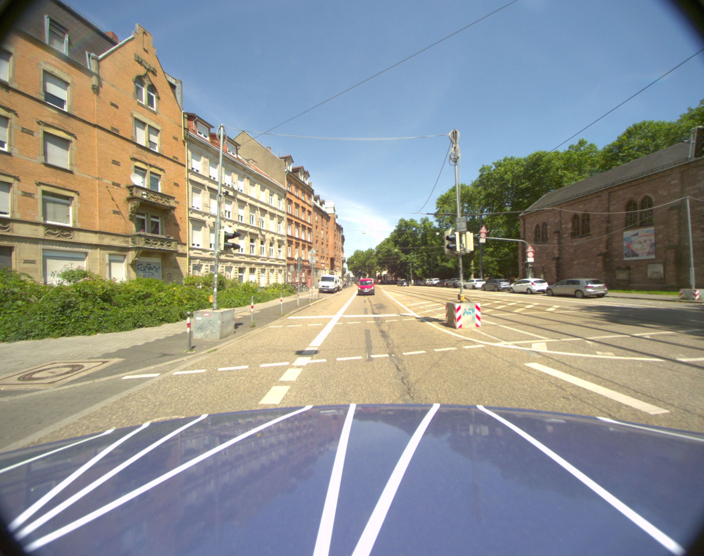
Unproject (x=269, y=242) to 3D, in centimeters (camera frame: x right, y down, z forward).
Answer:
(-1106, -495, 3238)

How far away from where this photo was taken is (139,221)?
18.6m

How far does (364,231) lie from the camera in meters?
37.1

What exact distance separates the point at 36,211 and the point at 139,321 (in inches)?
504

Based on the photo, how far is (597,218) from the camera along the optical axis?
24.0m

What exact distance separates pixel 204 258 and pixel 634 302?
109 feet

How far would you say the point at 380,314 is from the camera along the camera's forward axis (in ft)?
38.7

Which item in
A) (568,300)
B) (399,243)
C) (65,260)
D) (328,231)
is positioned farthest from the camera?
(399,243)

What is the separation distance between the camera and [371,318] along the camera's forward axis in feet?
35.2

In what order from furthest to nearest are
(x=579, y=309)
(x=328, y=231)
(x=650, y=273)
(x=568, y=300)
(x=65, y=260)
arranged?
(x=328, y=231)
(x=650, y=273)
(x=568, y=300)
(x=65, y=260)
(x=579, y=309)

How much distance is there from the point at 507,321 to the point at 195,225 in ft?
82.0

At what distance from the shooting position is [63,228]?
14.5m

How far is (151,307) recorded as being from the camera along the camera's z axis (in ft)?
30.7

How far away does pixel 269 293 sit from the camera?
68.2 feet

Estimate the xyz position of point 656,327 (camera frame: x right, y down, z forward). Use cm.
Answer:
(951, 146, 775)

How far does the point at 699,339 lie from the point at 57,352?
51.7 feet

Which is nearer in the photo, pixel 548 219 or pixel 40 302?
pixel 40 302

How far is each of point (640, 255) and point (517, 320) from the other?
71.2 feet

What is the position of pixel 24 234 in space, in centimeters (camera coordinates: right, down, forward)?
(-1749, -246, 1314)

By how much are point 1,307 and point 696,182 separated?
37098 mm

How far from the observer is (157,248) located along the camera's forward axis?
18.3m

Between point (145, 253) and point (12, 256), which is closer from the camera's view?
point (12, 256)
